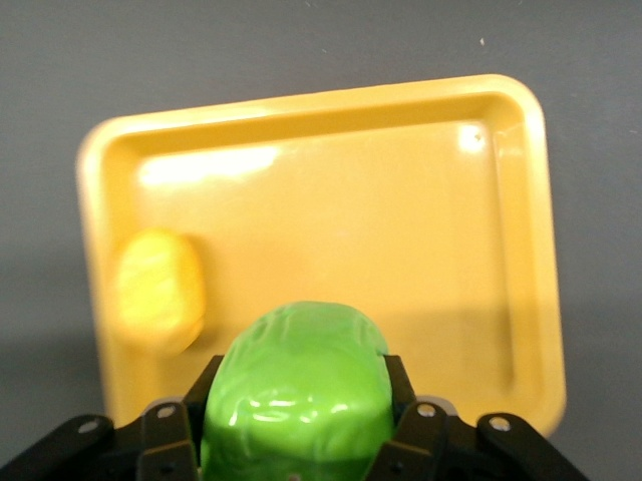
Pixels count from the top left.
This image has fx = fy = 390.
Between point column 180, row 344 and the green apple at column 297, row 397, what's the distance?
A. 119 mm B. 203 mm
B.
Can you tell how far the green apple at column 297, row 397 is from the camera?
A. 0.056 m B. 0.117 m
B.
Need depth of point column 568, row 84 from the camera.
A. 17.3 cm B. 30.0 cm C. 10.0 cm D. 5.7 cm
B.
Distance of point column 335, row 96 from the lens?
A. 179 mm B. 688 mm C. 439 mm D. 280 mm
D.
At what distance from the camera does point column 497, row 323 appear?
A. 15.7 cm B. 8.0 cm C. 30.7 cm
C.
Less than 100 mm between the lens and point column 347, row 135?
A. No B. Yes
A.
